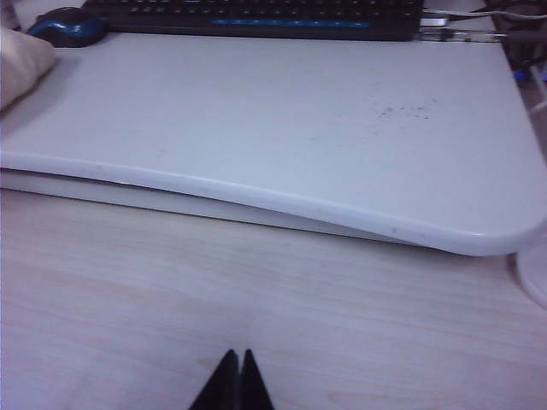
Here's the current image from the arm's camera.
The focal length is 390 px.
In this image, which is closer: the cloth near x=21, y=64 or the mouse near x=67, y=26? The cloth.
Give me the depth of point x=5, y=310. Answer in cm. 26.5 cm.
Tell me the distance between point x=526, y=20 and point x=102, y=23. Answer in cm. 49.9 cm.
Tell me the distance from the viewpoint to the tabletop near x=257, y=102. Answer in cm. 33.4 cm.
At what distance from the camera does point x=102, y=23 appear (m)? 0.474 m.
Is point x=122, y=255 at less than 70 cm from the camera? Yes.
